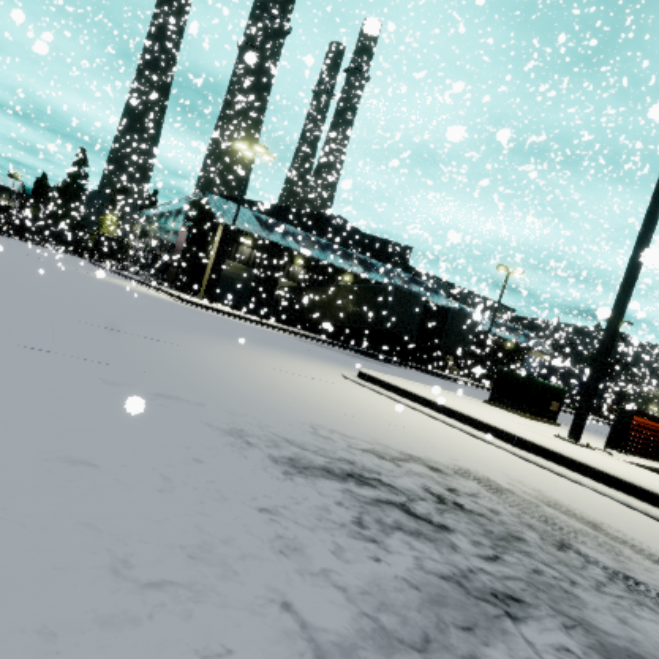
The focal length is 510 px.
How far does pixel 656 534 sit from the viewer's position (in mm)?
5132

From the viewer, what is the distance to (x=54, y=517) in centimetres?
183

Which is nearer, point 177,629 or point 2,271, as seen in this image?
point 177,629

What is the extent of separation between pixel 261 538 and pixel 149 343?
575 cm

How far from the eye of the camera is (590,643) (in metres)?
2.30

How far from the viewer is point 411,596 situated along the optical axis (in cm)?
215

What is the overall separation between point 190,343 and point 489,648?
7.89 meters

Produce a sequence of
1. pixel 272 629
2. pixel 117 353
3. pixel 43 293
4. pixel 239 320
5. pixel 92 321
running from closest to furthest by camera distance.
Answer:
pixel 272 629
pixel 117 353
pixel 92 321
pixel 43 293
pixel 239 320

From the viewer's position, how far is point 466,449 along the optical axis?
6839 millimetres

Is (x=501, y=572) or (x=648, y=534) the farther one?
(x=648, y=534)

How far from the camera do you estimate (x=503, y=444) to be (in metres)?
8.03

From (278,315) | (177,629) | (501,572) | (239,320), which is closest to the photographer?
(177,629)

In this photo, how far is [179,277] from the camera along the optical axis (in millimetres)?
38876

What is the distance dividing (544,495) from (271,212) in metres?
39.0

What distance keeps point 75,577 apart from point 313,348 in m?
19.9

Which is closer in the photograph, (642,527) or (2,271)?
(642,527)

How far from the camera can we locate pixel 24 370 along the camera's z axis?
373 cm

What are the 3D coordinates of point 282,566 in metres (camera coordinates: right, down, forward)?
(-0.20, 0.99, 2.03)

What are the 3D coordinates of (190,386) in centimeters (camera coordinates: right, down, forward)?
(-147, 61, 518)

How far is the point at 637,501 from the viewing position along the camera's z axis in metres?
6.46

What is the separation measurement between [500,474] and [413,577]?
12.1 ft

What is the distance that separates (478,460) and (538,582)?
3456 millimetres

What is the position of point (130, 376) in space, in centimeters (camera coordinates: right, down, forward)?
(-192, 46, 470)
